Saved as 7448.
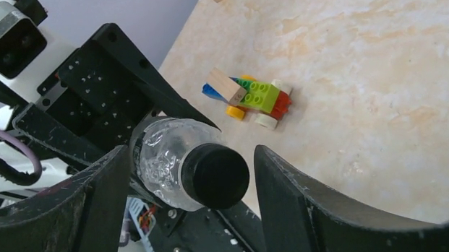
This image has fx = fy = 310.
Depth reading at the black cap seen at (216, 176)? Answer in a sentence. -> The camera sees the black cap seen at (216, 176) at a depth of 0.143m.
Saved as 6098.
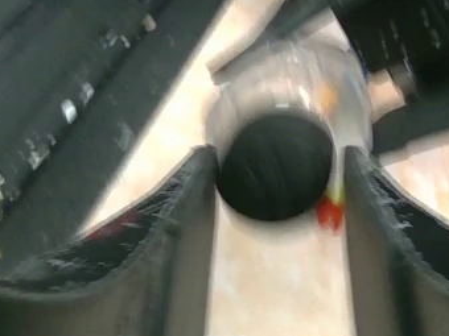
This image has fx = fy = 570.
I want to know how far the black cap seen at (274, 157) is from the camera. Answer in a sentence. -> Seen from the camera, the black cap seen at (274, 157) lies at a depth of 0.137m.
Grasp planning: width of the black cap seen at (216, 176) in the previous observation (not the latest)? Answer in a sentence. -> Side to side, the width of the black cap seen at (216, 176) in the previous observation (not the latest) is about 0.032m.
